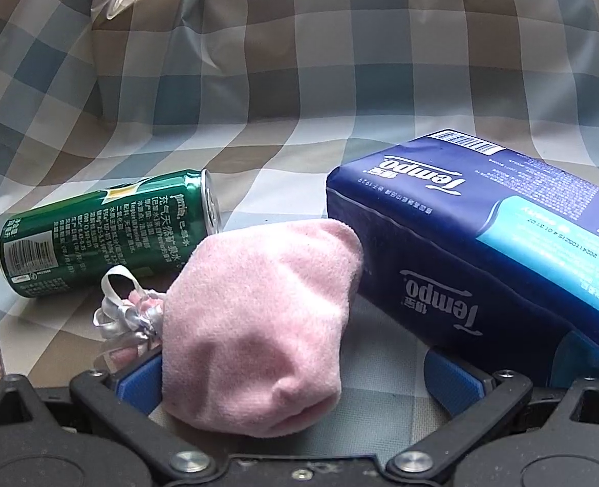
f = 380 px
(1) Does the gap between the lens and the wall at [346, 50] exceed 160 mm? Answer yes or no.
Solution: yes
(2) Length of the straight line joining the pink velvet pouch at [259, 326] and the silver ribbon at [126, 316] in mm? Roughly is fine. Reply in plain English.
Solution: approx 61 mm
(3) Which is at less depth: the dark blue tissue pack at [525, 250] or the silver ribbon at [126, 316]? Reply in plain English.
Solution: The dark blue tissue pack, I think.
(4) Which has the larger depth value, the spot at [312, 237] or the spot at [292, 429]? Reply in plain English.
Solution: The spot at [312, 237] is the more distant one.
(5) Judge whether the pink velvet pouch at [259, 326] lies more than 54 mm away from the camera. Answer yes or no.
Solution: yes
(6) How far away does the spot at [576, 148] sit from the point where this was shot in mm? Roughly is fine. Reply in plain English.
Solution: Close to 312 mm.
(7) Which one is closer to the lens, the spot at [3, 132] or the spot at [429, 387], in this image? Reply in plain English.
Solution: That's the spot at [429, 387].
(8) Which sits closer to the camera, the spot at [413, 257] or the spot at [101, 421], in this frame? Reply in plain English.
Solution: The spot at [101, 421].
